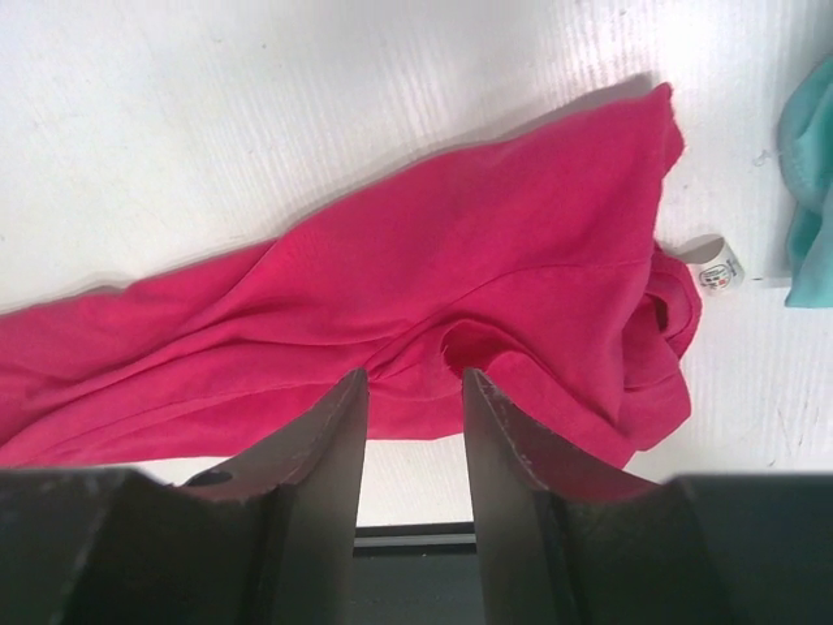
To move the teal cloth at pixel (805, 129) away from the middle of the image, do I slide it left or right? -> Right.
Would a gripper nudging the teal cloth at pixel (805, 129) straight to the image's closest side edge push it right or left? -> Right.
